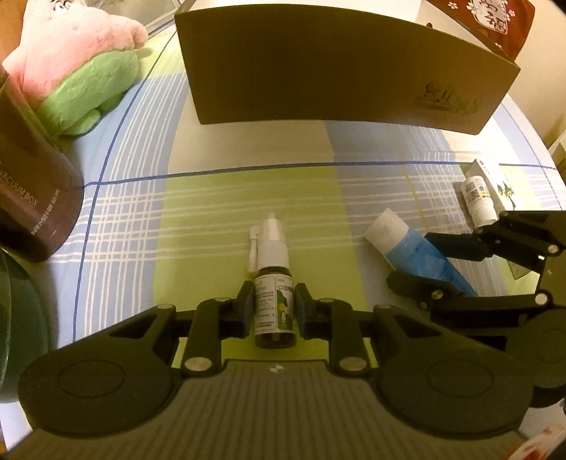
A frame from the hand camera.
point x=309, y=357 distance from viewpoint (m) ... 0.15
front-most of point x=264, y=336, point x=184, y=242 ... point x=264, y=336
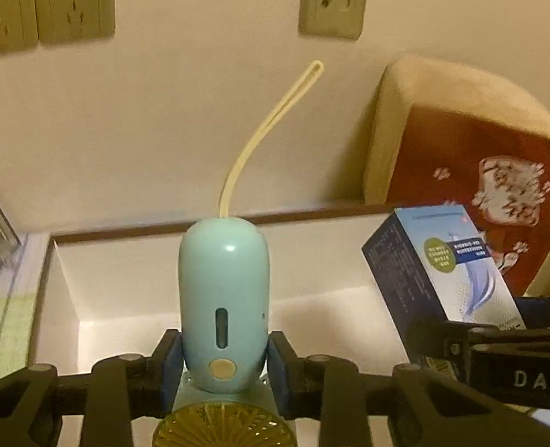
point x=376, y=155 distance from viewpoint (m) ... 0.51
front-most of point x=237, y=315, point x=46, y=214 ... point x=237, y=315
